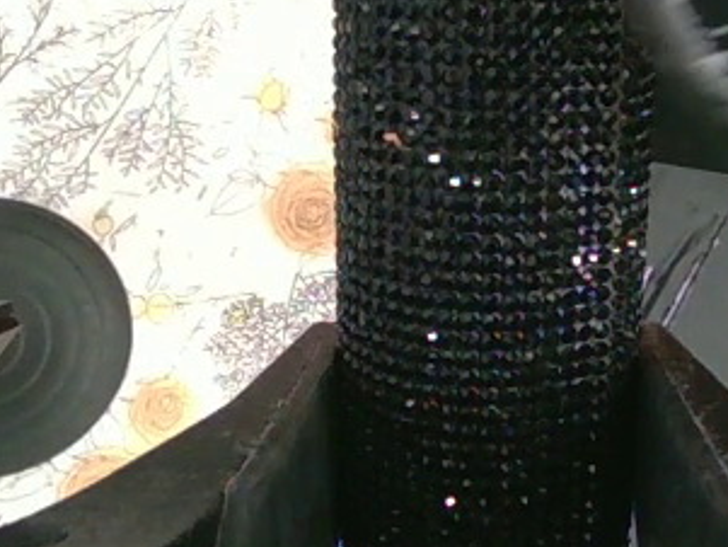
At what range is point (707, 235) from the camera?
50.9 centimetres

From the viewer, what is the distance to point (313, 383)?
0.386 ft

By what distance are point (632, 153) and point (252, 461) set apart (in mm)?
53

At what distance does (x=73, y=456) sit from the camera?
1.477 feet

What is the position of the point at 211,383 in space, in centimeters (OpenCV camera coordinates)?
(-6.3, 4.6, 46.2)

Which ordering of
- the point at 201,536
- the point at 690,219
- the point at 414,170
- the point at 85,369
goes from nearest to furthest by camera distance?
the point at 201,536
the point at 414,170
the point at 85,369
the point at 690,219

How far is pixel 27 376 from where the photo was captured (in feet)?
1.423

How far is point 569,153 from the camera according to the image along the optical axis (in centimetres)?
10.8

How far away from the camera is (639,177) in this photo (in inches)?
4.54

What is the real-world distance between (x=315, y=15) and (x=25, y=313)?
0.575 feet

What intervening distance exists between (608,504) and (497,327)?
0.091 feet

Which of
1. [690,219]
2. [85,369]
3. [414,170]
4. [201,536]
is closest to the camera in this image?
[201,536]

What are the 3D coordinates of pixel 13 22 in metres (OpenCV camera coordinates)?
(-0.142, -0.104, 0.444)

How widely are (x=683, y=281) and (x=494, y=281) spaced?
423 mm

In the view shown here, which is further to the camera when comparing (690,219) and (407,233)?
(690,219)

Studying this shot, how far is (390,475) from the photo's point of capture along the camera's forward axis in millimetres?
121

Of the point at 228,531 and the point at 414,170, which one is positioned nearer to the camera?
the point at 228,531

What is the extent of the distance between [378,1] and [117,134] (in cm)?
36.2

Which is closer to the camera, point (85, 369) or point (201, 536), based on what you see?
point (201, 536)

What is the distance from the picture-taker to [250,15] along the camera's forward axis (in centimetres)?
46.5

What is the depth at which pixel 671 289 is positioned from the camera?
506 mm

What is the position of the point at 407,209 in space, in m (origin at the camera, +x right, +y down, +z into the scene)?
(0.005, -0.007, 0.111)
